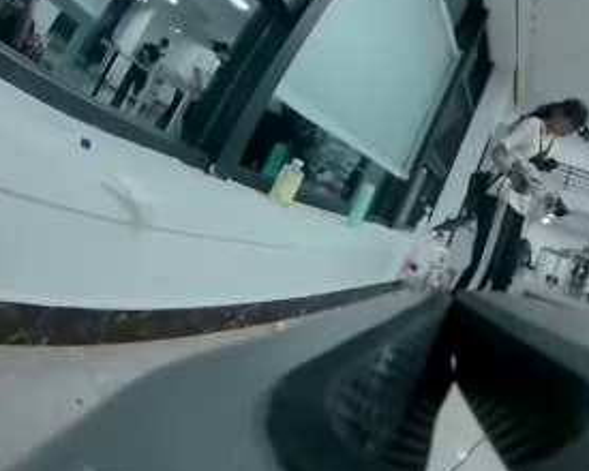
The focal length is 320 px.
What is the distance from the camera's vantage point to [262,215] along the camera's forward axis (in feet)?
3.281

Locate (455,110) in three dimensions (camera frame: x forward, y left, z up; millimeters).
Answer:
(2570, -1431, 1135)

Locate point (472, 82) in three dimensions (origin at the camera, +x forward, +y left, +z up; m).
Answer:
(2.696, -1.745, 1.548)

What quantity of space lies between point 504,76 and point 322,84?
8.430 ft

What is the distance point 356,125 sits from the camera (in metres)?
1.660

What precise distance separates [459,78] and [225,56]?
1956 mm

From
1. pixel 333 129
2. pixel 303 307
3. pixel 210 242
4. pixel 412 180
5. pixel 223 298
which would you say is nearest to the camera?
pixel 210 242

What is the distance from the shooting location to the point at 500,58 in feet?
8.300

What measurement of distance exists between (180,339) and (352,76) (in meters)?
1.269

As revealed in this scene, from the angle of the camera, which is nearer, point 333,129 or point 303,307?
point 303,307

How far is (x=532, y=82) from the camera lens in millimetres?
2916

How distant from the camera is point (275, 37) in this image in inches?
38.21

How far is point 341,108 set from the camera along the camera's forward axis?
1504mm

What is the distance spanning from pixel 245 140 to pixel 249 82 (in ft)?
0.600

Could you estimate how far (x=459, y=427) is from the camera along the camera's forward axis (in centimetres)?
87.3

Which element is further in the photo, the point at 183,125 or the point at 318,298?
the point at 318,298

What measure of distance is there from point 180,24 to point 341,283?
1177 millimetres

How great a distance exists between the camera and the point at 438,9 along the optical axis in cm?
160.1

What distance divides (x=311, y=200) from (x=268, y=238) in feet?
2.312

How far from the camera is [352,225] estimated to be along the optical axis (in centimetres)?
147.6

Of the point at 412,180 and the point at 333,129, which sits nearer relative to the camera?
the point at 333,129

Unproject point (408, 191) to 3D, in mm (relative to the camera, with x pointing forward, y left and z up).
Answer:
(2293, -815, 303)

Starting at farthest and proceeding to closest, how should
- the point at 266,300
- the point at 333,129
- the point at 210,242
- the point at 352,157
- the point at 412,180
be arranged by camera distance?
the point at 412,180
the point at 352,157
the point at 333,129
the point at 266,300
the point at 210,242
